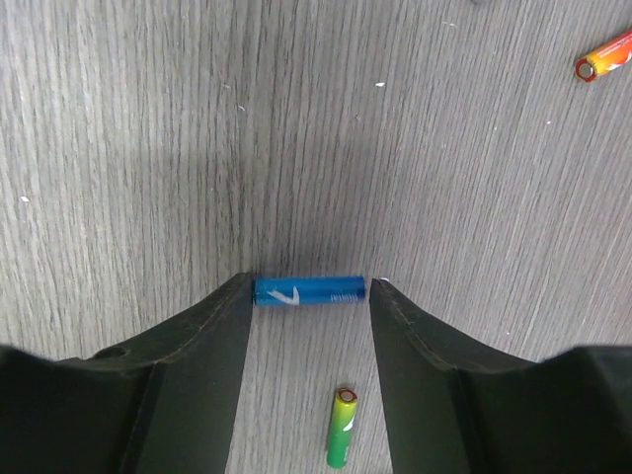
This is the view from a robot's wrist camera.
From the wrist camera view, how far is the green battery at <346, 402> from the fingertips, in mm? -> 67
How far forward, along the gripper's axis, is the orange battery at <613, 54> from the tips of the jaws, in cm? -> 6.5
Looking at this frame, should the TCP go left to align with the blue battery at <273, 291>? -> yes
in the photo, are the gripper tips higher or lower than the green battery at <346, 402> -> higher
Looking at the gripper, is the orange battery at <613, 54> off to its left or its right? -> right
